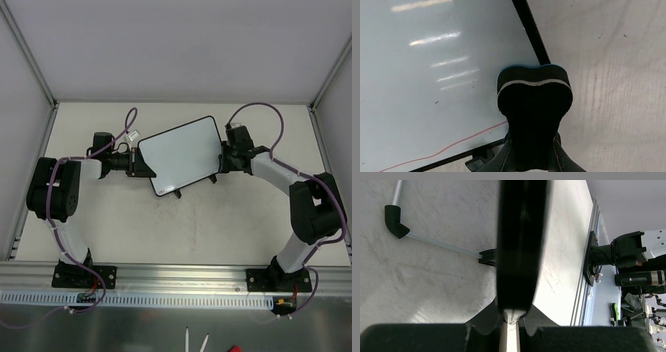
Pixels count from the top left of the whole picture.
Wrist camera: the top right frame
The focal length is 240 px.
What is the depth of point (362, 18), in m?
0.132
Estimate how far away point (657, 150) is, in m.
0.198
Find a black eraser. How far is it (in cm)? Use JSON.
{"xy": [535, 112], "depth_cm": 13.7}
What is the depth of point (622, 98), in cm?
19.2
